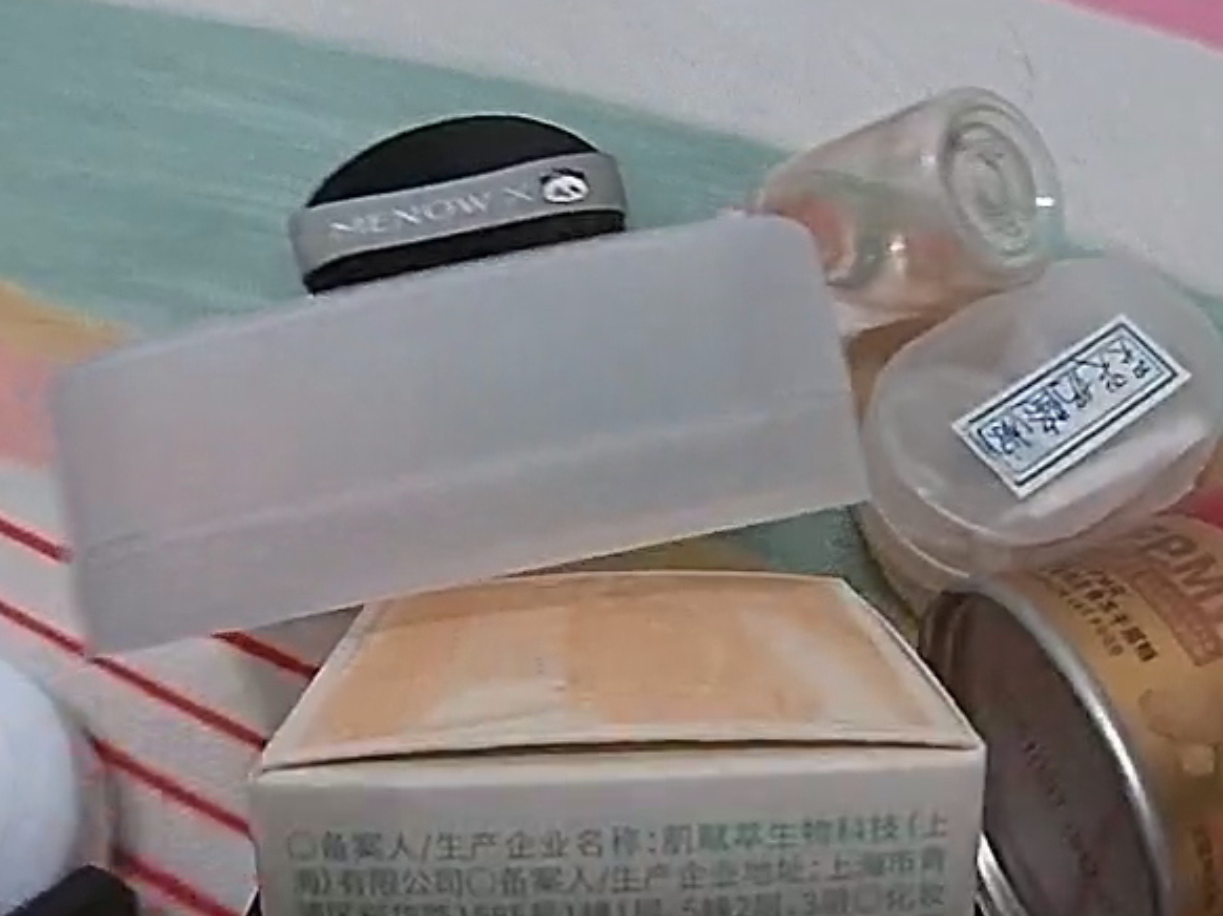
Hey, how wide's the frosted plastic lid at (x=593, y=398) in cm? 2.8
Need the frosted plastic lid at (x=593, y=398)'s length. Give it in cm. 7.6
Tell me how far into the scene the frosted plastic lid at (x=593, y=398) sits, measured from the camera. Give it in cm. 11.2
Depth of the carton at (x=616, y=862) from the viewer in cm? 8.7
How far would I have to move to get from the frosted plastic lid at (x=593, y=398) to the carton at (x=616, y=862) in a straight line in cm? 4.3
